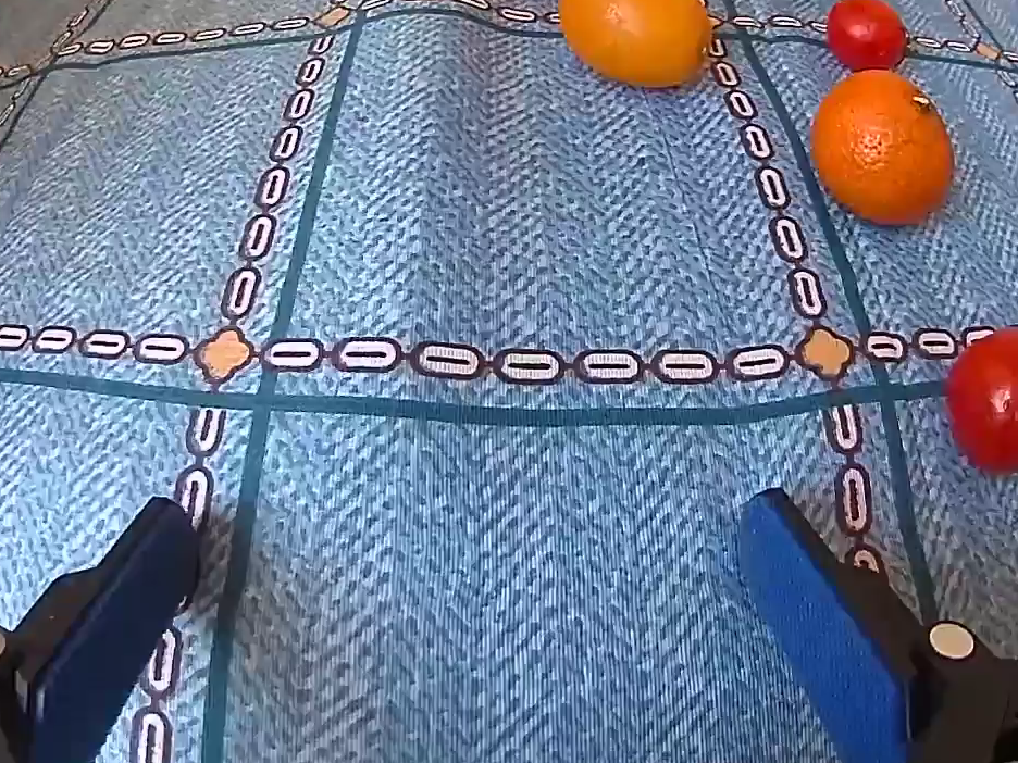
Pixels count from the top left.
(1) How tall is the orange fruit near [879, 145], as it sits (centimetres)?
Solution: about 3.1 cm
